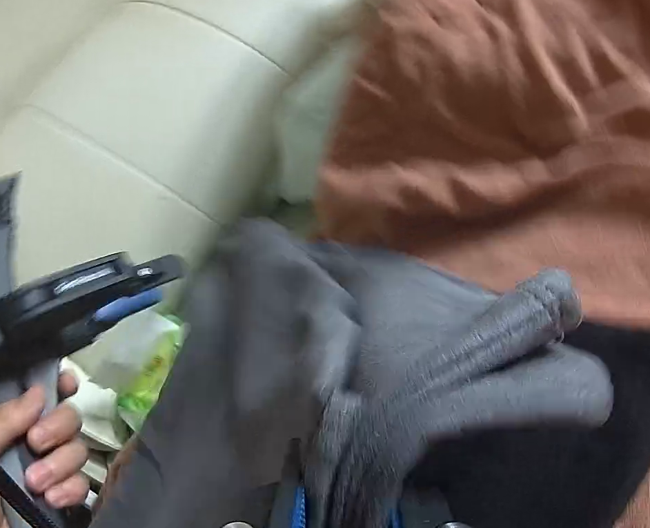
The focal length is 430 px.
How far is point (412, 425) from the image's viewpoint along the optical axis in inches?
3.26

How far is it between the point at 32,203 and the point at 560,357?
0.619 meters

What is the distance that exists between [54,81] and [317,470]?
671mm

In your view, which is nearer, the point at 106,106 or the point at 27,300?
the point at 27,300

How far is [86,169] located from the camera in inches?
21.10

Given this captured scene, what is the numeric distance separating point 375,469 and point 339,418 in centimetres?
1.4

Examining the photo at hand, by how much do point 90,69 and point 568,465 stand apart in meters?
0.703

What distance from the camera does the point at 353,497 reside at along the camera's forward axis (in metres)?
0.081

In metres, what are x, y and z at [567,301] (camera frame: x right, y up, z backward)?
(0.057, -0.007, -0.092)

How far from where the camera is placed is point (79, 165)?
53.0 centimetres

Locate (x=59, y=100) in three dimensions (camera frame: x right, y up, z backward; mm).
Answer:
(-380, 254, -517)

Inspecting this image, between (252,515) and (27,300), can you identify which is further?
(27,300)

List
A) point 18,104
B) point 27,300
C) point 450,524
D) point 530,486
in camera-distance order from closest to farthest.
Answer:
point 450,524 → point 530,486 → point 27,300 → point 18,104

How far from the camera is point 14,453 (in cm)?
16.1

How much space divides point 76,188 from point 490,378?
1.958 ft

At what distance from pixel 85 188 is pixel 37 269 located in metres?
0.128

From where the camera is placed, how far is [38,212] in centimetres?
50.3

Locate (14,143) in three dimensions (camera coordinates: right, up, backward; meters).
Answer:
(-0.432, 0.191, -0.485)

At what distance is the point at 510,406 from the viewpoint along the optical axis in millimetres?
86

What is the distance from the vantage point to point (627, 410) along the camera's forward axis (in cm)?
10.1

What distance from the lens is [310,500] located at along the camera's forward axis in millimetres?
84

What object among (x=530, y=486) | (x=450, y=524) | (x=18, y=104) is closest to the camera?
(x=450, y=524)
